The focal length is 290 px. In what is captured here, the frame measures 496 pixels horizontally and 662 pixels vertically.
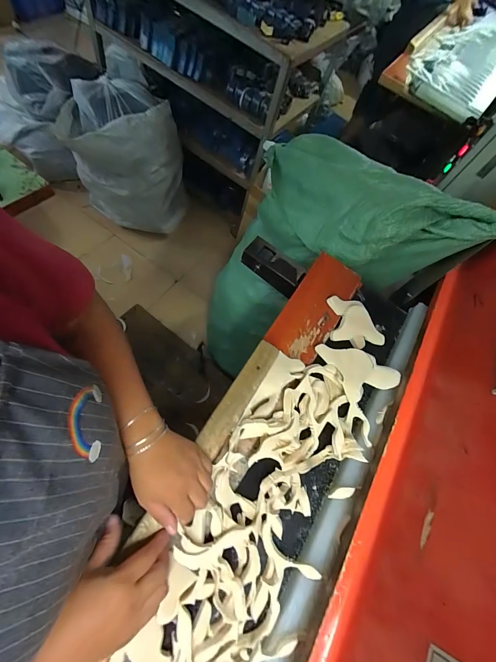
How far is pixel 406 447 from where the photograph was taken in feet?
1.681

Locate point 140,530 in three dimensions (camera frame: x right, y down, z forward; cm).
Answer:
(-13.6, 25.4, 36.9)

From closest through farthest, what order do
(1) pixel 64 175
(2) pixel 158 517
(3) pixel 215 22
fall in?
(2) pixel 158 517 → (3) pixel 215 22 → (1) pixel 64 175

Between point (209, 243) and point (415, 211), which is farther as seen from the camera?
point (209, 243)

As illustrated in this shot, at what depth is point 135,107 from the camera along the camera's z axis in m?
1.332

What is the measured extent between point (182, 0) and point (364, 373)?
145.4 cm

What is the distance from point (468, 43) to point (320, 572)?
2.328 metres

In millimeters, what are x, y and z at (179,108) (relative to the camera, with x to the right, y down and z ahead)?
(-343, -1116, 1456)

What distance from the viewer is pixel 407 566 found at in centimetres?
44.8

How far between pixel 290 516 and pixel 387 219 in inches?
23.53

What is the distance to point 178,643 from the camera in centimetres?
36.2

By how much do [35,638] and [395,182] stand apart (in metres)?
0.897

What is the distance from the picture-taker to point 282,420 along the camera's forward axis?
49.2cm

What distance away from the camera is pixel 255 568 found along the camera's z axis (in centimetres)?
41.4

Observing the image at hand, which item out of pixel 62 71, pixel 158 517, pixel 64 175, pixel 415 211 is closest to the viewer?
pixel 158 517

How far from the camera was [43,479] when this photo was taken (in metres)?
0.204

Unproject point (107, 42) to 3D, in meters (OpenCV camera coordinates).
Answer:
(-0.639, -1.314, 1.321)

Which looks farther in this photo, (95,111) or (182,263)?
(182,263)

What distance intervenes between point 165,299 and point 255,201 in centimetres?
75.4

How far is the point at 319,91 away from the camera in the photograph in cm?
158.4

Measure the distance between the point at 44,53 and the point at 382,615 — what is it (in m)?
2.074

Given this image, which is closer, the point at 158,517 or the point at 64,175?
the point at 158,517

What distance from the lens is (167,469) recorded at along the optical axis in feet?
1.188
